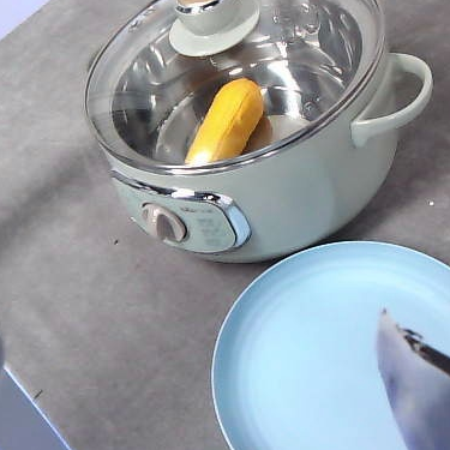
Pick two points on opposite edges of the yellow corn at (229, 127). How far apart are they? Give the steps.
Actual size ~ 4.5 cm
Edge pixels: (206, 115), (250, 138)
Apparent size = sqrt((250 - 206)**2 + (138 - 115)**2) = 50 px
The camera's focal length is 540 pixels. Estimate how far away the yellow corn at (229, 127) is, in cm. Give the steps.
Distance = focal length * actual size / apparent size = 540 * 4.5 / 50 = 48.6 cm
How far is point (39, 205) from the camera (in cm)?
60.7
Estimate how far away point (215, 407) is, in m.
0.411
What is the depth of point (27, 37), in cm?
84.6
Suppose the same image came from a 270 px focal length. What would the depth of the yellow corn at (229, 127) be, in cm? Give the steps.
Distance = focal length * actual size / apparent size = 270 * 4.5 / 50 = 24.3 cm
